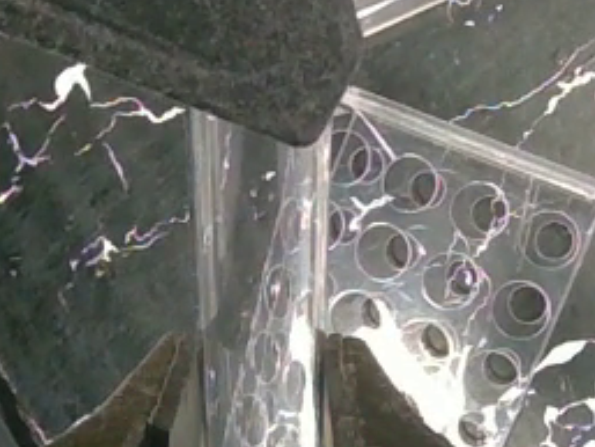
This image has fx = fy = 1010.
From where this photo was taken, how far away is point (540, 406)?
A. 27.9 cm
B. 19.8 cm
A
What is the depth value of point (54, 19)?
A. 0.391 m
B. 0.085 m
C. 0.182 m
B
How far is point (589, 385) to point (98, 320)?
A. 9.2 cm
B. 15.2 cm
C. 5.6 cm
B
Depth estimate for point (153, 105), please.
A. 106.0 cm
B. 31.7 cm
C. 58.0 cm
B
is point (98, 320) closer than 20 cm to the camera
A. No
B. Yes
A
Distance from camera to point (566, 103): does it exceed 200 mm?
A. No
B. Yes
B
